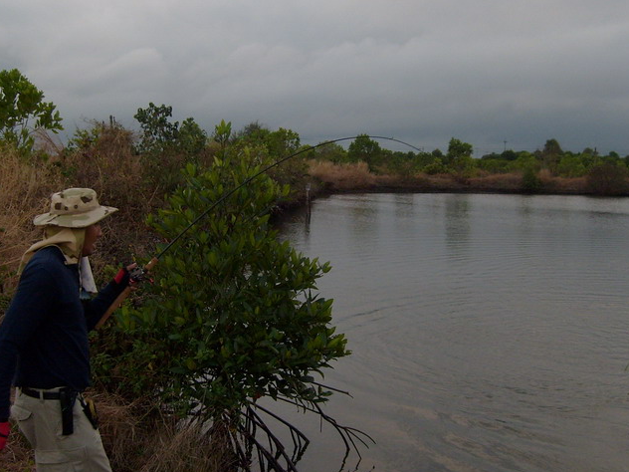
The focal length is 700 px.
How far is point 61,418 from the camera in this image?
349 centimetres

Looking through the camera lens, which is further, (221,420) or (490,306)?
(490,306)

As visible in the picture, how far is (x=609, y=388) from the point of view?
10.2 meters

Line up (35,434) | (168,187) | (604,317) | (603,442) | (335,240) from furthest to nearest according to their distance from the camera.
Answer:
(335,240), (604,317), (168,187), (603,442), (35,434)

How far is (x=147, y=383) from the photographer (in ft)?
19.8

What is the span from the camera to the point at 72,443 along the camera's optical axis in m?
3.55

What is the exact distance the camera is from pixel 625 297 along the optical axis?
1647 centimetres

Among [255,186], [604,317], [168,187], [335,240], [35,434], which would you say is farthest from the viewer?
[335,240]

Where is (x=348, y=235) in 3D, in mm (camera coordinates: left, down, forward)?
(-1383, -24, 28231)

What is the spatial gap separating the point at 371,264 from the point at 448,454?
1316 centimetres

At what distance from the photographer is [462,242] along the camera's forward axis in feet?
86.3

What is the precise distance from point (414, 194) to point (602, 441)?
2010 inches

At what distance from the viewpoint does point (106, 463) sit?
146 inches

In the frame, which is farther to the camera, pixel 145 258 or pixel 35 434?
pixel 145 258

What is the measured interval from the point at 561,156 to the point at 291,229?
5364 centimetres

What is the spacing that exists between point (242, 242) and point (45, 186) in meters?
6.12

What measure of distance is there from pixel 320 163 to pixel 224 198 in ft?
183

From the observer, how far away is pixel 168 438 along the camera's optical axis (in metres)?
5.69

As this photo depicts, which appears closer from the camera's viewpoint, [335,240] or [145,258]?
[145,258]

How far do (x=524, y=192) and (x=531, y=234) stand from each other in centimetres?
3549

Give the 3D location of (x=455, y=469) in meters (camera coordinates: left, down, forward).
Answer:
(-1.51, 2.50, 7.57)

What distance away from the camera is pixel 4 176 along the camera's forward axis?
10.1 metres

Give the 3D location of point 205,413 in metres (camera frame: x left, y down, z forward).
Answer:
(0.90, 1.47, 5.78)
